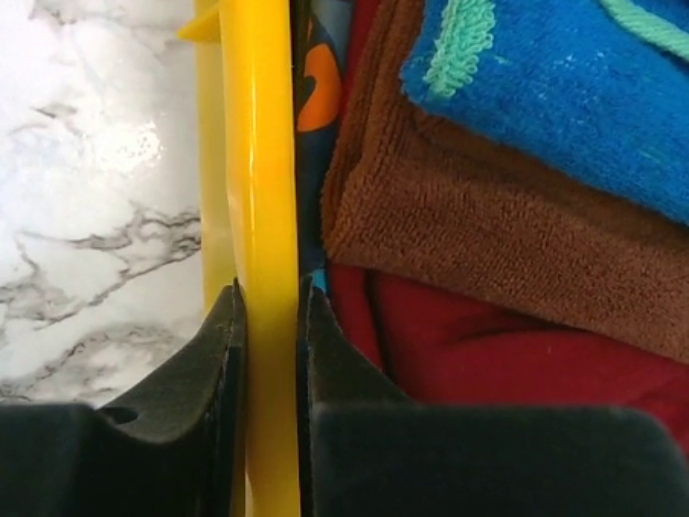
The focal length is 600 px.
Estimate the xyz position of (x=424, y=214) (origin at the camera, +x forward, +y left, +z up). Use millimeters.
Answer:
(155, -20, 11)

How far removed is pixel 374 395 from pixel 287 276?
0.05 m

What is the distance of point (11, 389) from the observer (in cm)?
21.4

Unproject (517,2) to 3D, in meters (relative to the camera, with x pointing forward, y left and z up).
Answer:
(0.117, -0.034, 0.050)

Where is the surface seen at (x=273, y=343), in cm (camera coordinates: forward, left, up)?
(12.6, 1.5, -1.8)

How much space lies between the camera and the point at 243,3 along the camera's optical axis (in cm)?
12.1

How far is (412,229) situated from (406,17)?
5.3 cm

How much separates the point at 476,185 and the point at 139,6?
0.15 meters

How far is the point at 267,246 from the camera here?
125 millimetres

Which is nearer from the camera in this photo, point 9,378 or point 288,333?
point 288,333

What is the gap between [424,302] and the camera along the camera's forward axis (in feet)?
0.58

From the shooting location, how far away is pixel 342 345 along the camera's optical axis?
104 mm

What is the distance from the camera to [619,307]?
0.529 ft

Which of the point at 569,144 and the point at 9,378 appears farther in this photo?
the point at 9,378

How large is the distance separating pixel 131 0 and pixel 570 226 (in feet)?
0.58

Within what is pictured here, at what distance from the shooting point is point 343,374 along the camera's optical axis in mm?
91

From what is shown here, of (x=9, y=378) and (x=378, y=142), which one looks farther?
(x=9, y=378)

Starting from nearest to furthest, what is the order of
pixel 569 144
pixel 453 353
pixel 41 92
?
pixel 569 144
pixel 453 353
pixel 41 92

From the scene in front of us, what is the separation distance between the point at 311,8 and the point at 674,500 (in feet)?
0.53

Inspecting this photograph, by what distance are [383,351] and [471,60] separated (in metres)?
0.10

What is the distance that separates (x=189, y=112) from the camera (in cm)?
23.0

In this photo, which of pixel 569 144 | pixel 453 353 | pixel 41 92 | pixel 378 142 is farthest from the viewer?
pixel 41 92

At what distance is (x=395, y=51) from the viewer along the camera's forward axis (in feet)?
0.48
